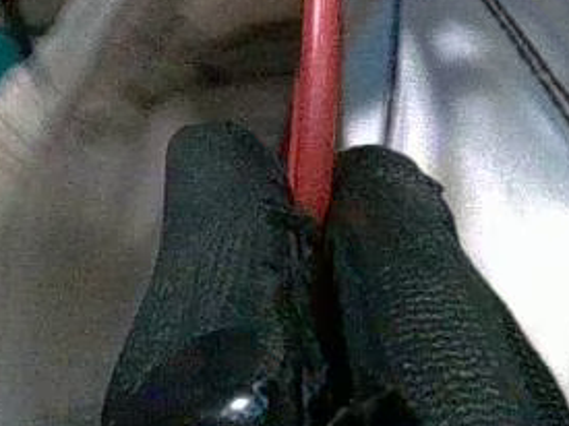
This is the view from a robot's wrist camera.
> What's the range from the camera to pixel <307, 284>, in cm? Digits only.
7.1
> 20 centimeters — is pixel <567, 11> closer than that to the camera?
Yes
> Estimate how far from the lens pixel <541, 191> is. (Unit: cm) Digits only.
12.7
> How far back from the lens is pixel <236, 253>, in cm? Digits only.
6.8
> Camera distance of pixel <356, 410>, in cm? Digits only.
6.3
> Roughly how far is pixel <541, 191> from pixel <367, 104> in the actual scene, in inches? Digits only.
1.2
